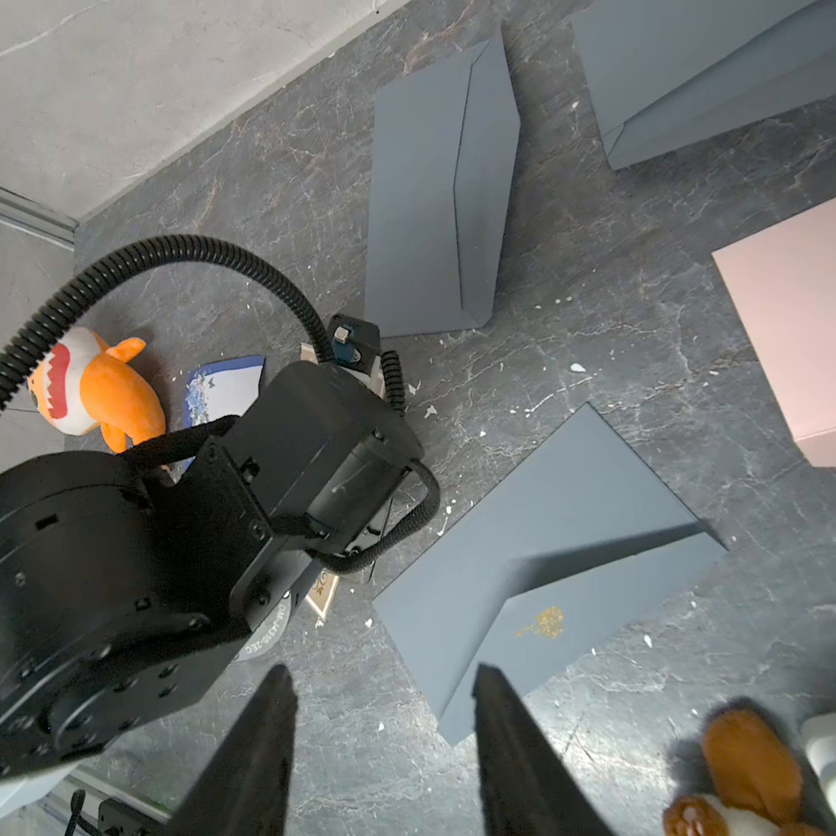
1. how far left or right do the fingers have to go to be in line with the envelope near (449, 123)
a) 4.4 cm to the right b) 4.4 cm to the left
a
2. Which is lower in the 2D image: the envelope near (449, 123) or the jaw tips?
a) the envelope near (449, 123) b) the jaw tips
b
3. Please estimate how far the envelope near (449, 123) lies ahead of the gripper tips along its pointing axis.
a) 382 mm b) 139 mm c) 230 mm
a
